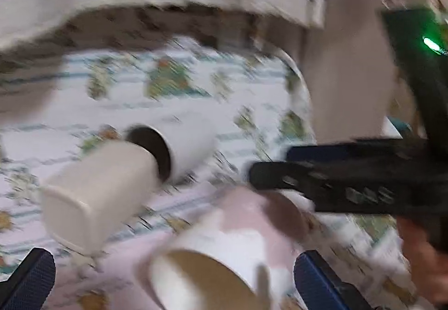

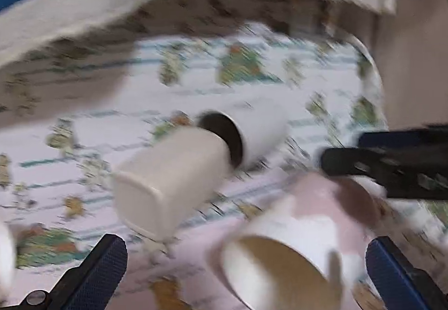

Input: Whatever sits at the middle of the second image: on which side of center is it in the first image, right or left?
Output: left
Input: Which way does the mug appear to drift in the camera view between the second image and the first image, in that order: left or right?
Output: left
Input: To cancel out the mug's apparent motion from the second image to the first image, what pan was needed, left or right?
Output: left
